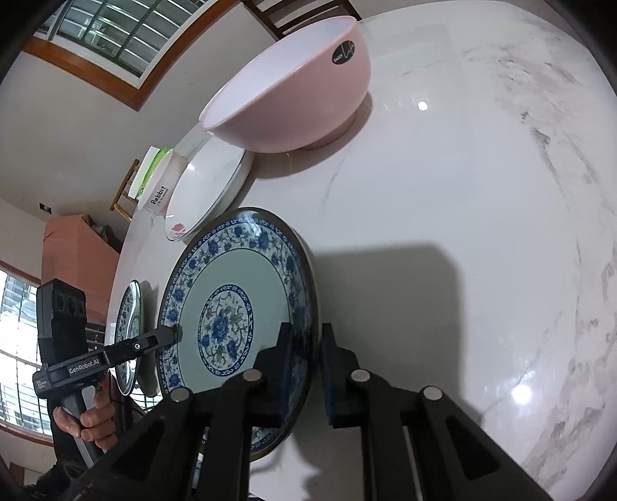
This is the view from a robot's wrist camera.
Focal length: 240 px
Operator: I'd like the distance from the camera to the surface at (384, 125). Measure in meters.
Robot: 0.15
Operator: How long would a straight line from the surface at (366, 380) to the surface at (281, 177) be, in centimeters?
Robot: 18
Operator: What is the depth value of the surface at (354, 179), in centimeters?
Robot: 15
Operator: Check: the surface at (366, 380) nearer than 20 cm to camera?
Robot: yes
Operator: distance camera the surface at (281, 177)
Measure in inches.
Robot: 8
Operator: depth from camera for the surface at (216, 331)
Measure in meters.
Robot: 0.18
